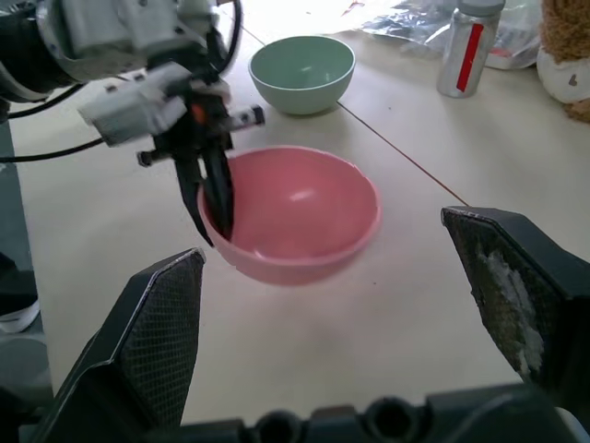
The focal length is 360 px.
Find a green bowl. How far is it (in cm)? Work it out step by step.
Pixel: (302, 70)
Endpoints: (251, 75), (351, 75)
Span in the image = 351 - 251 = 100 px
True span ≈ 12.8 cm
Distance = focal length * true span / span in the image = 360 * 12.8 / 100 = 46.1 cm
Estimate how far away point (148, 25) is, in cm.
21.1
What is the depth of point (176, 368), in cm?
7.6
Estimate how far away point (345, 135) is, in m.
0.431
